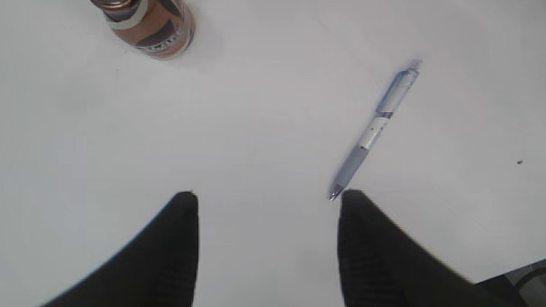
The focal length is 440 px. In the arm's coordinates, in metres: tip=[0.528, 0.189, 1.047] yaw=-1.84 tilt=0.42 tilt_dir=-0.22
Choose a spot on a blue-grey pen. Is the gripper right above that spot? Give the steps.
Blue-grey pen: at (404, 80)
Where the gripper would land: (271, 159)
Gap right in the picture ~ 0.119 m
Gap up in the picture ~ 0.072 m
Picture right, in the arm's axes = (cos(yaw), sin(yaw)) = (cos(-1.84), sin(-1.84)) = (-0.266, -0.964)
Picture up, in the arm's axes = (-sin(yaw), cos(yaw)) = (0.964, -0.266)
Move = gap right * picture right + gap up * picture up = 0.119 * (-0.266, -0.964) + 0.072 * (0.964, -0.266) = (0.038, -0.134) m
Target = tip + move = (0.528, 0.189) + (0.038, -0.134) = (0.566, 0.055) m
Length of the move = sqrt(0.038**2 + (-0.134)**2) = 0.139 m
Lined up (within 0.02 m)? 0.139 >= 0.02, so no
